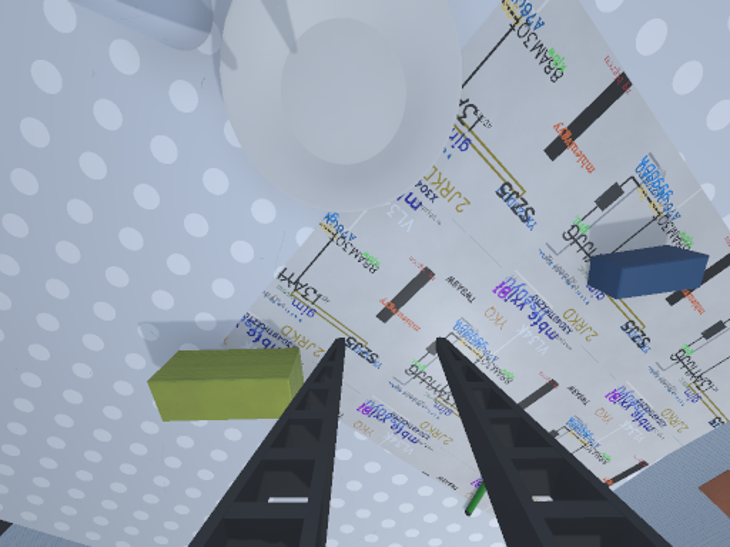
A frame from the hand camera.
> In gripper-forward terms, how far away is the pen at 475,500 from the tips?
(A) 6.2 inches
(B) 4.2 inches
A
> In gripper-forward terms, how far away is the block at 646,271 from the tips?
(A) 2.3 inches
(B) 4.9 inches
B
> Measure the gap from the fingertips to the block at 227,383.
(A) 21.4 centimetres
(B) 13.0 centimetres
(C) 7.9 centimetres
A
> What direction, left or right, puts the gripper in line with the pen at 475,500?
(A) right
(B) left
A
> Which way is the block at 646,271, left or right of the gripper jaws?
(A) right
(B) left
A
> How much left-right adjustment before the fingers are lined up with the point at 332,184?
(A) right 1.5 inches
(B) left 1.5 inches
B
